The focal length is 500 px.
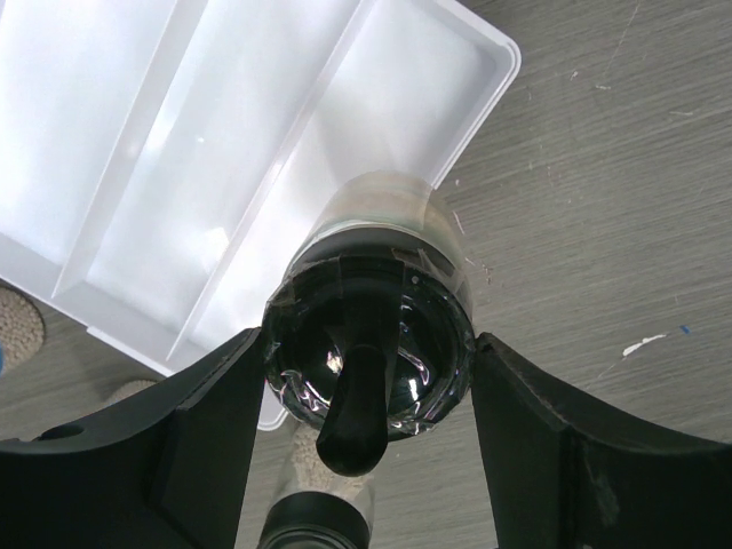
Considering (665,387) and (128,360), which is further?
(128,360)

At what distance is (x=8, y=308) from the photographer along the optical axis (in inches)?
13.08

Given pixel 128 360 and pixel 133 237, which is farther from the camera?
pixel 128 360

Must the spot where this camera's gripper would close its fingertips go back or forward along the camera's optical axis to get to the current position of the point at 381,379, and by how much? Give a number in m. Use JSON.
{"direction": "back", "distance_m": 0.032}

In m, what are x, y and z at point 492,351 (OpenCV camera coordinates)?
(0.031, 0.019, 0.122)

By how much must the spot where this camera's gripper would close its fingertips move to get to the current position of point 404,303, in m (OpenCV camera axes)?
(0.010, -0.012, -0.020)

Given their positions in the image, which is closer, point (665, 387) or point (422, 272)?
point (422, 272)

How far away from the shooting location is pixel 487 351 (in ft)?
0.410

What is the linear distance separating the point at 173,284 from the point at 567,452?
0.306m

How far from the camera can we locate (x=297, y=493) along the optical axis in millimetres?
276

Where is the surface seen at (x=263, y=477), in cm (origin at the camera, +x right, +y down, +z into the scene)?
(-8.0, 15.8, 38.3)

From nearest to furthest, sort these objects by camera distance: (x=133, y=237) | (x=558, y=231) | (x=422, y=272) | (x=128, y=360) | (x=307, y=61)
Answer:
(x=422, y=272), (x=307, y=61), (x=558, y=231), (x=133, y=237), (x=128, y=360)

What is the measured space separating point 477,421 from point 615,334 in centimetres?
23.1

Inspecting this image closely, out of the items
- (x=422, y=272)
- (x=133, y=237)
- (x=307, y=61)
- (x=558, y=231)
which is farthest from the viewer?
(x=133, y=237)

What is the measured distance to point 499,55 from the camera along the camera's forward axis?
0.839ft

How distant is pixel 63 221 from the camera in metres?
0.324

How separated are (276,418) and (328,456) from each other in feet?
0.746

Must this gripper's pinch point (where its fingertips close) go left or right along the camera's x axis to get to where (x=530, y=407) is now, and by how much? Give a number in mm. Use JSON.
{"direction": "right", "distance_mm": 30}

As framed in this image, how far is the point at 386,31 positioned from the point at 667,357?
0.273m

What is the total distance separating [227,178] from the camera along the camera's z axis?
30.7cm

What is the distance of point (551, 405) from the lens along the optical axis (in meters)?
0.086

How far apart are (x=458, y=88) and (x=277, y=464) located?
295 mm

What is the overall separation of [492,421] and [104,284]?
30.3cm

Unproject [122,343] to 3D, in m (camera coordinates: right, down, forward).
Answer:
(-0.150, 0.043, 0.307)

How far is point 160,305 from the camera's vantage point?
0.338m

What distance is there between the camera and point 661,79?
27.2cm

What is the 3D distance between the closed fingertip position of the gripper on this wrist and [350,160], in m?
0.172
